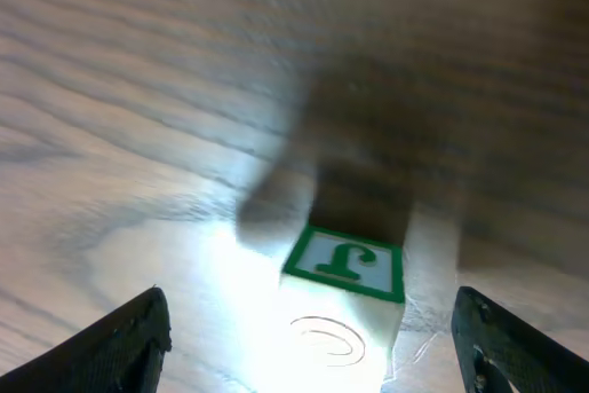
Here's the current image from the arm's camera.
<question>Before grasping the block, what lateral and vertical alignment move is needed in cm? Reply in plain English.</question>
<answer>The end effector points straight at the block after shifting 0.8 cm to the right and 1.3 cm up.</answer>
<question>How far from the camera would you say the block is in cm? Reply in plain English.</question>
<answer>The distance from the camera to the block is 8.6 cm.</answer>
